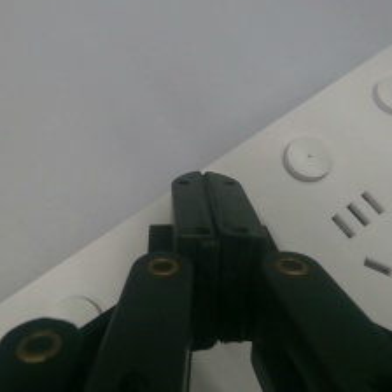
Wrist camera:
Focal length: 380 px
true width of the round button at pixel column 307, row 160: 14 mm
